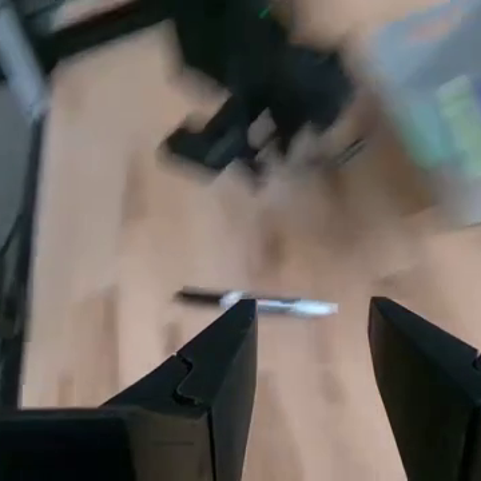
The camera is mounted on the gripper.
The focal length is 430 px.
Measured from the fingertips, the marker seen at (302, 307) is 258 millimeters away.
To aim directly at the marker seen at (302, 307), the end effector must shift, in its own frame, down.
